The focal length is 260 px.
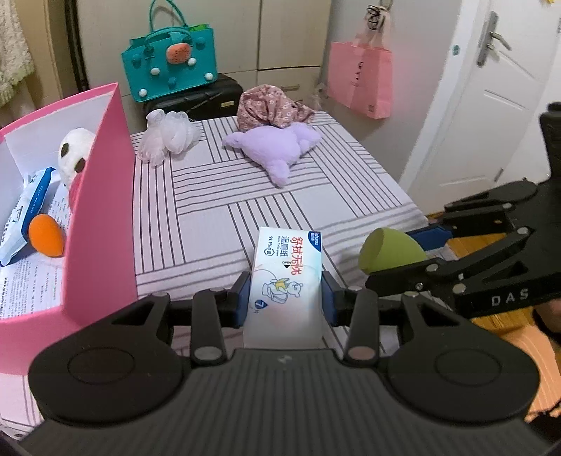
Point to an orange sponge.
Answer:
[46, 237]

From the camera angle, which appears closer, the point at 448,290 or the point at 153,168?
the point at 448,290

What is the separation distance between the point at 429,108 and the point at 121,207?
0.842m

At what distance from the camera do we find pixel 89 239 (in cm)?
11.8

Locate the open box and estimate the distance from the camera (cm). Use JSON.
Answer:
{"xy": [102, 196], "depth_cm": 15.3}

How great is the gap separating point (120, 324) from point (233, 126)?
351 mm

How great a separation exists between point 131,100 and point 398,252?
1030mm

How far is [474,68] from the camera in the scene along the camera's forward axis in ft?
1.919

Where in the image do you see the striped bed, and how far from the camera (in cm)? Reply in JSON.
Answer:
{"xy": [217, 196], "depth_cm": 27.3}

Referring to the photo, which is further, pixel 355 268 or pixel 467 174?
pixel 467 174

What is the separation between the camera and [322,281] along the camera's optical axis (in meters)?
0.141

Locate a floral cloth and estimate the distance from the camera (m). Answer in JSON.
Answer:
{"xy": [270, 109], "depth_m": 0.303}

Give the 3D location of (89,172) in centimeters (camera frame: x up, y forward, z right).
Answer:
(2.9, 13.3, -12.4)

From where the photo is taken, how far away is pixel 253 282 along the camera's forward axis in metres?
0.142

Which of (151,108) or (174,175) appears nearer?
(174,175)

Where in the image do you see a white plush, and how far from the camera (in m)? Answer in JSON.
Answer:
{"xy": [72, 154], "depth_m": 0.208}

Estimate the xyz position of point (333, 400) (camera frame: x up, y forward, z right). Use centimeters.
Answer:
(-3.6, 4.2, 1.0)

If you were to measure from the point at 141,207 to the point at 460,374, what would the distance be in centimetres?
28.9

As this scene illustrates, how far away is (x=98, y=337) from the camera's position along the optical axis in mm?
53

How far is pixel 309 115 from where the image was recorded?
1.138 feet

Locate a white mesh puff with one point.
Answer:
(165,139)

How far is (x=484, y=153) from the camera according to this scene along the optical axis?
0.951 metres

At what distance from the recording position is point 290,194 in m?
0.286
